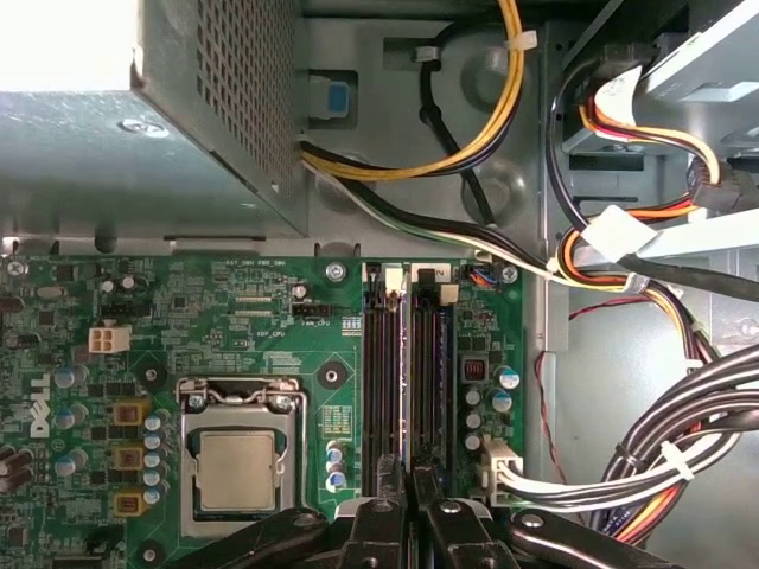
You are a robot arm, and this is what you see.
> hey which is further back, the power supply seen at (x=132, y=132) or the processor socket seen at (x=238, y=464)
Between the power supply seen at (x=132, y=132) and the processor socket seen at (x=238, y=464), the object deeper in the scene is the processor socket.
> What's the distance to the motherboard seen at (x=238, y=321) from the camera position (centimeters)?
From the lens, the motherboard seen at (x=238, y=321) is about 19.7 cm away.
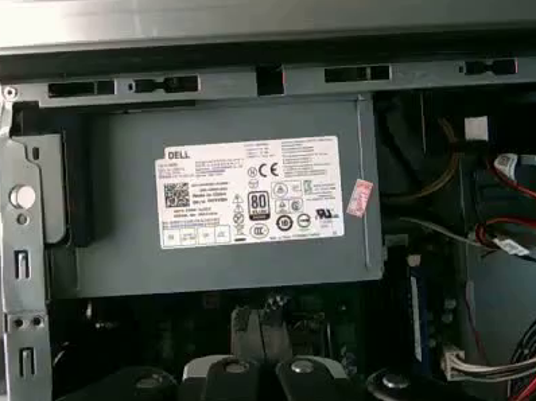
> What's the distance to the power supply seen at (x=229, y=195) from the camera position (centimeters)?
From the lens, the power supply seen at (x=229, y=195) is about 22.4 cm away.
